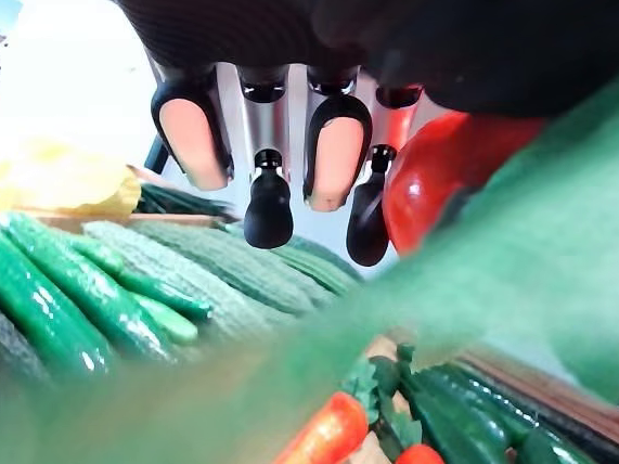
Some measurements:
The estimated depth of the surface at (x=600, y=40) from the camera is 51 millimetres.
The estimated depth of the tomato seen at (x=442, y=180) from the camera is 84 millimetres.
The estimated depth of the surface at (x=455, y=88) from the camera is 66 millimetres.
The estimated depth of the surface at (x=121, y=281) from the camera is 283 millimetres.
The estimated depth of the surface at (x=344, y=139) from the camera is 97 millimetres.
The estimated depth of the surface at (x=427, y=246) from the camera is 78 millimetres.
